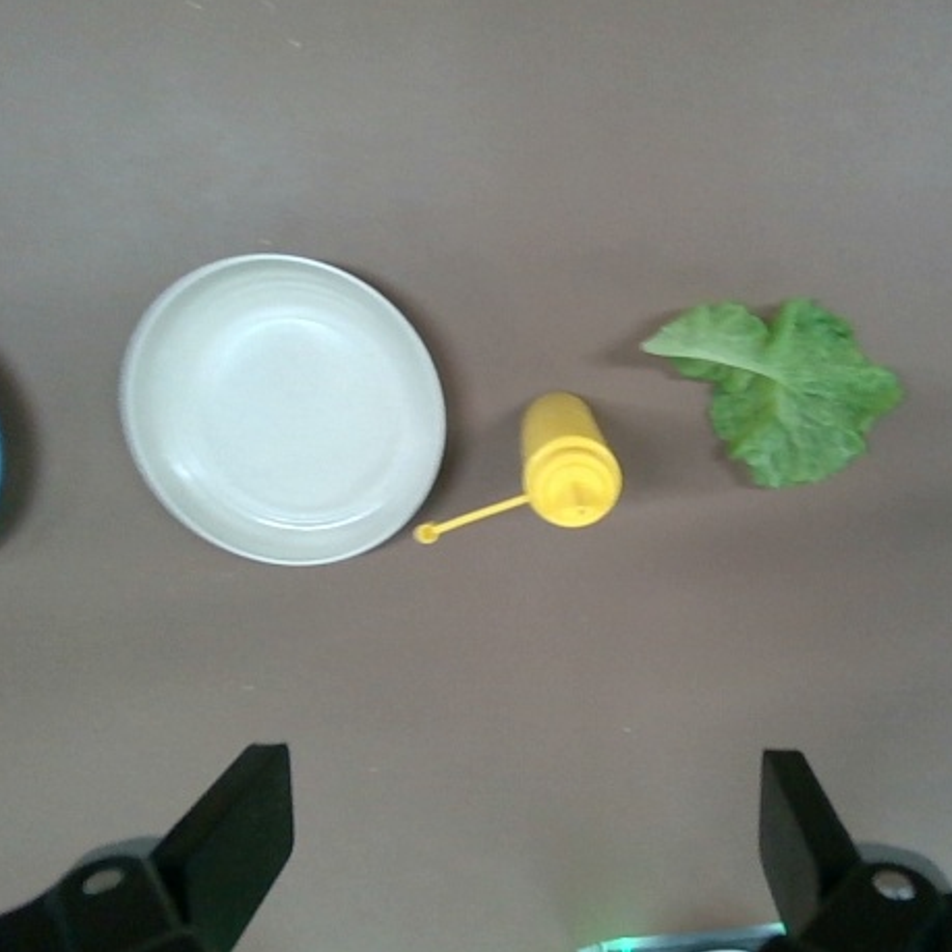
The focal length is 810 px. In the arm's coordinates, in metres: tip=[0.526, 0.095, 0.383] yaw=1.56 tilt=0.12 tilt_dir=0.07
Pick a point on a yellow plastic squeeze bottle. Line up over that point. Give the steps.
Yellow plastic squeeze bottle: at (569, 463)
Going straight down, the gripper lands at: (553, 487)
Gap right in the picture ≈ 0.008 m
Gap up in the picture ≈ 0.011 m
Picture right, in the arm's axes = (cos(yaw), sin(yaw)) = (cos(1.56), sin(1.56)) = (0.011, 1.000)
Picture up, in the arm's axes = (-sin(yaw), cos(yaw)) = (-1.000, 0.011)
Move = gap right × picture right + gap up × picture up = 0.008 × (0.011, 1.000) + 0.011 × (-1.000, 0.011) = (-0.011, 0.008) m
New position = tip + move = (0.526, 0.095) + (-0.011, 0.008) = (0.515, 0.103) m
Distance to move = √((-0.011)² + 0.008²) = 0.014 m
Lined up already (within 0.02 m)? 0.014 < 0.02, so yes
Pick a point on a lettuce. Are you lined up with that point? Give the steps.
Lettuce: at (799, 399)
Going straight down, the gripper lands at: (553, 487)
Gap right in the picture ≈ 0.156 m
Gap up in the picture ≈ 0.023 m
Picture right, in the arm's axes = (cos(yaw), sin(yaw)) = (cos(1.56), sin(1.56)) = (0.011, 1.000)
Picture up, in the arm's axes = (-sin(yaw), cos(yaw)) = (-1.000, 0.011)
Move = gap right × picture right + gap up × picture up = 0.156 × (0.011, 1.000) + 0.023 × (-1.000, 0.011) = (-0.021, 0.156) m
New position = tip + move = (0.526, 0.095) + (-0.021, 0.156) = (0.505, 0.251) m
Distance to move = √((-0.021)² + 0.156²) = 0.157 m
Lined up (within 0.02 m)? 0.157 ≥ 0.02, so no
